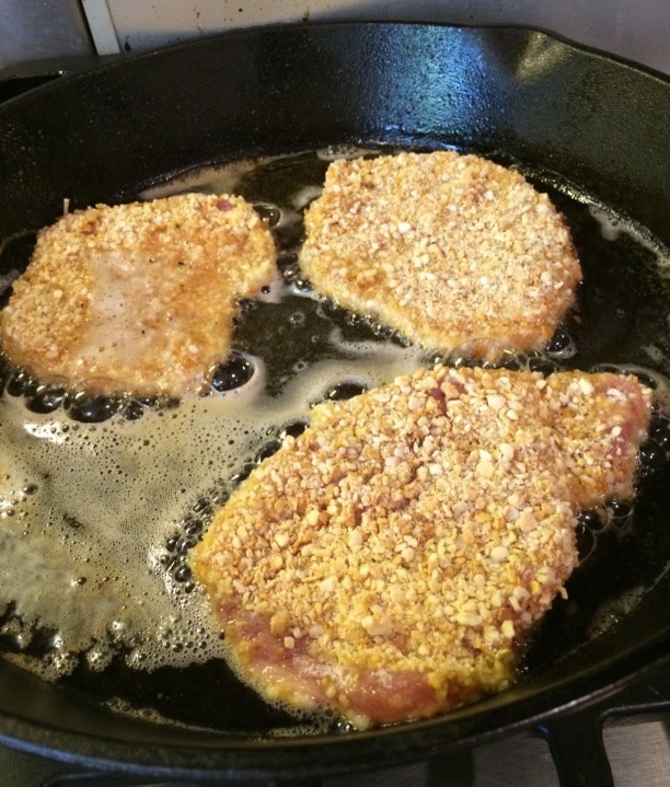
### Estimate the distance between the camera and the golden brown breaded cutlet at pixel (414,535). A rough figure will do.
34cm

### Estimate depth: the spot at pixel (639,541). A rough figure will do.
35cm

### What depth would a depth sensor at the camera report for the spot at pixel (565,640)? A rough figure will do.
33cm

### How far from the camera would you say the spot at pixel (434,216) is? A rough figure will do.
42cm

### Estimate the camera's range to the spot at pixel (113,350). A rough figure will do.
39cm

